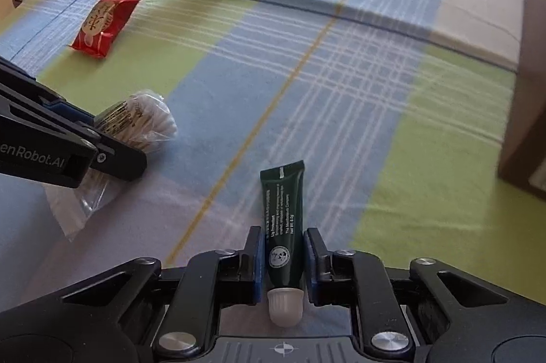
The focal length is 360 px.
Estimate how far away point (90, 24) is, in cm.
25.9
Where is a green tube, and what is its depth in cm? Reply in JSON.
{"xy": [282, 183], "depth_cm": 16.2}
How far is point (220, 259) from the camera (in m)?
0.092
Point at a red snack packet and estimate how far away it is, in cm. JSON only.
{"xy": [110, 15], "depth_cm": 26.0}
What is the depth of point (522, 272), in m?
0.147
